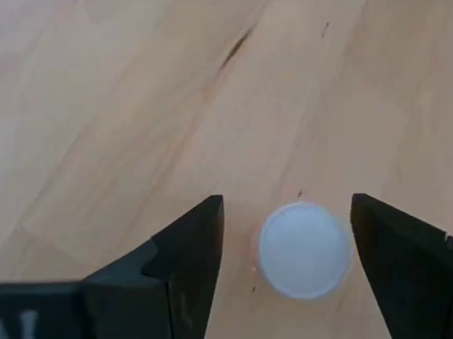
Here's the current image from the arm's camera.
**Question:** How far away from the fingertips is the white cap at column 306, row 243?
**Answer:** 0.019 m.

